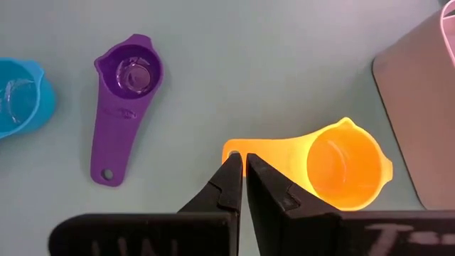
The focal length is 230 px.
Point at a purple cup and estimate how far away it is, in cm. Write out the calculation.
Position in the image: (129, 67)
Opposite edges: (124, 175), (130, 37)
Size in pixels = sqrt((130 - 124)^2 + (175 - 37)^2) = 138 px
Physical size: about 12.2 cm
Depth = focal length * physical size / size in pixels = 230 * 12.2 / 138 = 20.3 cm
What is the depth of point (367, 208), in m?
0.236
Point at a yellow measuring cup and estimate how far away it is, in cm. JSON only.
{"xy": [332, 160], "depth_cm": 23.2}
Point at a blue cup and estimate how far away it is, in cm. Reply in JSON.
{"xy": [27, 94], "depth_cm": 20.2}
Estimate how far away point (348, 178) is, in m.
0.223
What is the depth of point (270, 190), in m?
0.070
